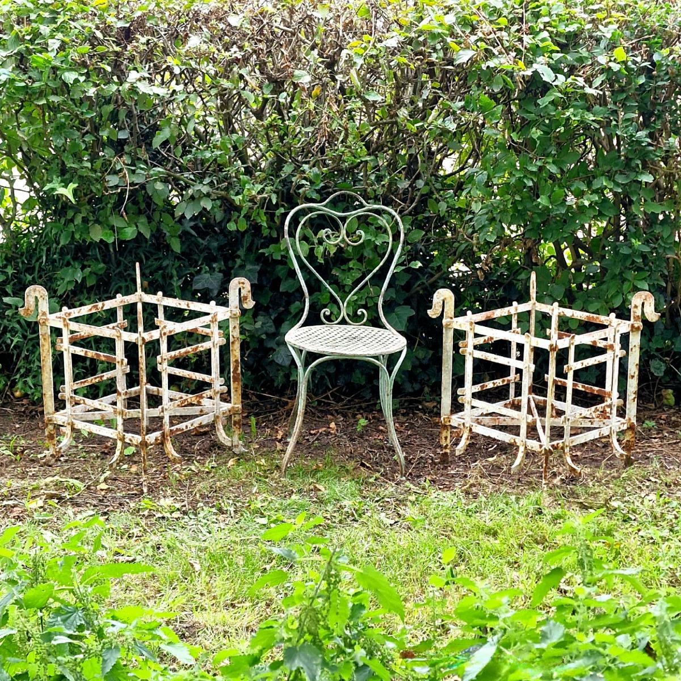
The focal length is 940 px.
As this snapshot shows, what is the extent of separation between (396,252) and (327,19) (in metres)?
1.13

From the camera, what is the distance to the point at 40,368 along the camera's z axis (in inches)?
185

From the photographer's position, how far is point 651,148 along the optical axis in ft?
14.0

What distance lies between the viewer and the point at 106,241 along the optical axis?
448 centimetres

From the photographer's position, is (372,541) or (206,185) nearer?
(372,541)

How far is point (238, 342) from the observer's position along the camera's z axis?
417 cm

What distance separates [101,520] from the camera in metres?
3.37

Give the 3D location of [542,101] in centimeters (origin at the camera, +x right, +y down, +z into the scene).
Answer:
(89, -105, 413)

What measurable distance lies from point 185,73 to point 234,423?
1637mm

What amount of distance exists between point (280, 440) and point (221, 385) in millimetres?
382

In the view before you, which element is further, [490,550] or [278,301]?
[278,301]

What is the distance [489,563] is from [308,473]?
1095mm

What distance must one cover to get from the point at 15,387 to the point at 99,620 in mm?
3436

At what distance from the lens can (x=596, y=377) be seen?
4621mm

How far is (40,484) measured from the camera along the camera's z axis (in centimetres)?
381

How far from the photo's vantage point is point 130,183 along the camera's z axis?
4457 mm

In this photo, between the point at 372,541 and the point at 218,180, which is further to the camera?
the point at 218,180

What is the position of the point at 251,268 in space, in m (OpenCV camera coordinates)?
(-0.43, -0.35, 4.58)

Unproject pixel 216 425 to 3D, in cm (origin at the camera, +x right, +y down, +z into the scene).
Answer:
(-55, 37, 414)

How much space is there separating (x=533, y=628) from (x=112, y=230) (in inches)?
138

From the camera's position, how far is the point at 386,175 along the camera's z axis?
4.53 m
